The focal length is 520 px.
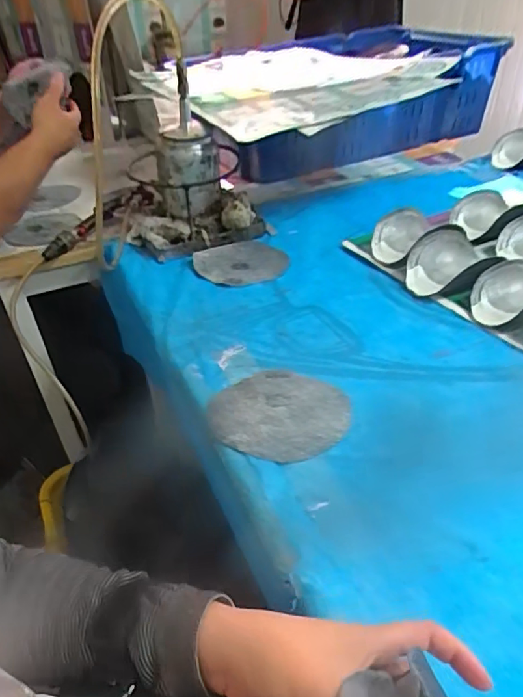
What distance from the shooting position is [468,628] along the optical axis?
34.7cm

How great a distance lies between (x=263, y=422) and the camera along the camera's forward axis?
553 millimetres

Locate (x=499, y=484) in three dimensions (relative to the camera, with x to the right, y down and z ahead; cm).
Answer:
(21.9, 13.3, 47.4)

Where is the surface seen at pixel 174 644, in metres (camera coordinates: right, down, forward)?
(-0.051, 0.175, 0.268)

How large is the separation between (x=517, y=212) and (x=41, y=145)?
2.509 feet

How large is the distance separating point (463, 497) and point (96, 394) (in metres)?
0.92

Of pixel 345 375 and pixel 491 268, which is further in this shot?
pixel 491 268

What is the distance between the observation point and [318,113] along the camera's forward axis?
92.8cm

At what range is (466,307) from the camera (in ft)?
2.49

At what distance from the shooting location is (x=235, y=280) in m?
0.85

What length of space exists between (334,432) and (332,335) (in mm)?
191

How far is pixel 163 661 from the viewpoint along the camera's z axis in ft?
0.88

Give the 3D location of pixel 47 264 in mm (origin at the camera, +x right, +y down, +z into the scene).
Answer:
(-362, -119, 919)

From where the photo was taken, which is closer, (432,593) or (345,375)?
(432,593)

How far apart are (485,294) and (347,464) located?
0.36 meters

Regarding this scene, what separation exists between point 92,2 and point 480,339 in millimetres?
1010

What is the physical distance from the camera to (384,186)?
1.12 m

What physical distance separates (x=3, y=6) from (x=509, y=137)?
3.610 feet

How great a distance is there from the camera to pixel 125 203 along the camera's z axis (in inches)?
39.94

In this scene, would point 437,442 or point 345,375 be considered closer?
point 437,442

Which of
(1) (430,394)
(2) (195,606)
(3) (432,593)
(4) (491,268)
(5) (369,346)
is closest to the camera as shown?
(2) (195,606)

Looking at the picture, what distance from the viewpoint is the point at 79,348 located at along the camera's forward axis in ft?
3.67

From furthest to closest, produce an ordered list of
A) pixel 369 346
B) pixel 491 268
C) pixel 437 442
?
pixel 491 268
pixel 369 346
pixel 437 442
